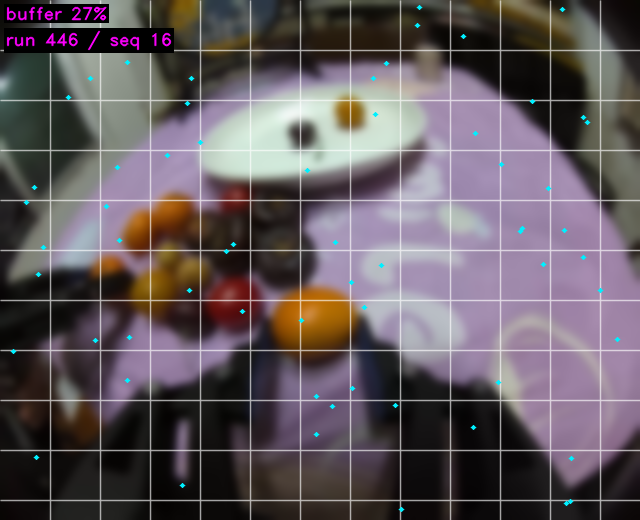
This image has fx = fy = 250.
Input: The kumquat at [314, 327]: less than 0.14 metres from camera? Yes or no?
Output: Yes.
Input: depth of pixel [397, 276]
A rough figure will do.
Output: 0.14 metres.
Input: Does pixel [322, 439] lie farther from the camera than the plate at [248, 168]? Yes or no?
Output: No.
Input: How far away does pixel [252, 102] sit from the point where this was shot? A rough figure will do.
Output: 0.43 metres.
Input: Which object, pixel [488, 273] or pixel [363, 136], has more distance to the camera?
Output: Pixel [363, 136].
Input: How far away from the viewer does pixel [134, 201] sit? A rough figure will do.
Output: 0.27 metres.
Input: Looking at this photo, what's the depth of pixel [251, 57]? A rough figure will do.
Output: 0.46 metres.
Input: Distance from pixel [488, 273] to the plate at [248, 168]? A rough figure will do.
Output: 0.23 metres.
